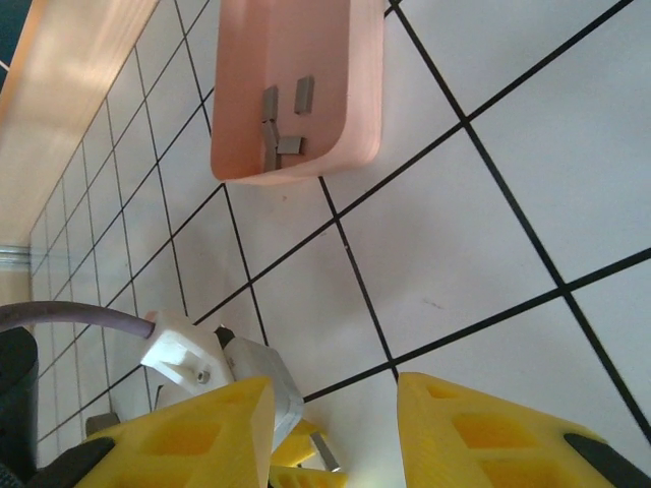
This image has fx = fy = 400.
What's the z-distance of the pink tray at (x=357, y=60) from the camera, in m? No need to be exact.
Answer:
0.22 meters.
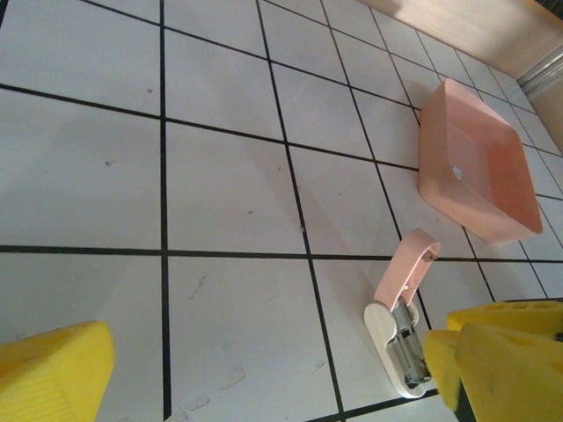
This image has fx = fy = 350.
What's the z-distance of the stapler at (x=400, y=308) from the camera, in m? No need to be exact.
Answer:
0.23 meters.
